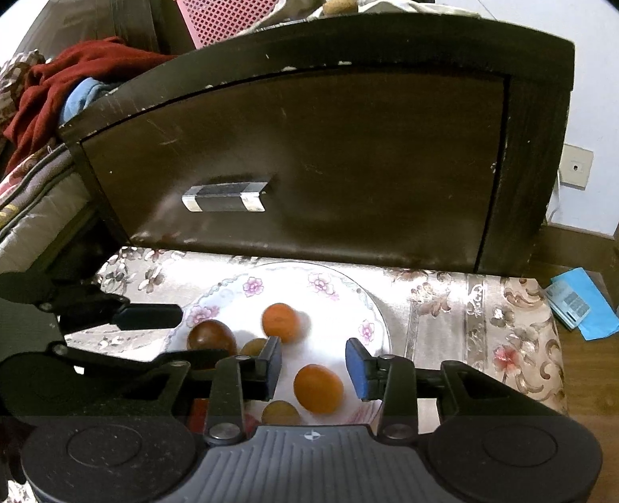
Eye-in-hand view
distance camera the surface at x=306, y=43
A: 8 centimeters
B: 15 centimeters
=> B: 15 centimeters
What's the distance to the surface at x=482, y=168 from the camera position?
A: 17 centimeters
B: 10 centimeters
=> A: 17 centimeters
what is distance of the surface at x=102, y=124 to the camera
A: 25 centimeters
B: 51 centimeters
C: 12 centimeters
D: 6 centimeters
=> A: 25 centimeters
